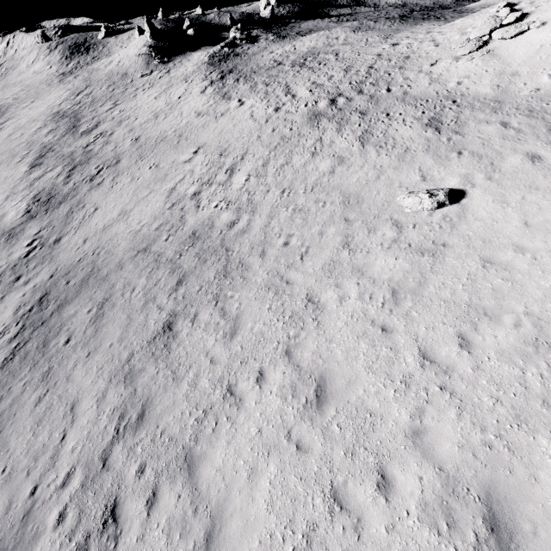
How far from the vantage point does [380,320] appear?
8.81 m

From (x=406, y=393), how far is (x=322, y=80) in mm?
26171

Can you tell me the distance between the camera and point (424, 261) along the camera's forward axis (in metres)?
9.81

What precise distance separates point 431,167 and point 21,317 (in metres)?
21.0

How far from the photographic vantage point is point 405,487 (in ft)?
19.4

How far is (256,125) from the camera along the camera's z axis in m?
21.7

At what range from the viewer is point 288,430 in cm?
748

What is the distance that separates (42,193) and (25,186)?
333 cm

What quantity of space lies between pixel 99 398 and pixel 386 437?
9.46m

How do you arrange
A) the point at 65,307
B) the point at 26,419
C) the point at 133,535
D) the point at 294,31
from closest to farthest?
the point at 133,535 < the point at 26,419 < the point at 65,307 < the point at 294,31

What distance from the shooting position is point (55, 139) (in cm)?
2966

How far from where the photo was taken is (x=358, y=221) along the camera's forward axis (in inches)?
486

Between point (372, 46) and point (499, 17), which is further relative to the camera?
point (372, 46)

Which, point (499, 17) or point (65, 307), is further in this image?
point (499, 17)

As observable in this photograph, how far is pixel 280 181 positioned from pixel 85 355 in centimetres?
1289

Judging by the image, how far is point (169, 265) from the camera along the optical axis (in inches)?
548

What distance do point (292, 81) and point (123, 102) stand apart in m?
22.3

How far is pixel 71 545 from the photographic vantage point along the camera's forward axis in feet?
23.0

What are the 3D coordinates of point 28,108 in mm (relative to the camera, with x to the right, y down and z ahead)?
(-37463, -25302, 41844)

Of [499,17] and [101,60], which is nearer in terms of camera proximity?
[499,17]

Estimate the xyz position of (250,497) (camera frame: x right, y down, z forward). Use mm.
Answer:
(-599, 5413, 6727)

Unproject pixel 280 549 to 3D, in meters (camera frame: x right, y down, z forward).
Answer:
(0.10, 5.87, 5.90)

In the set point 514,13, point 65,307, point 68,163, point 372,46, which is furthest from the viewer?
point 372,46
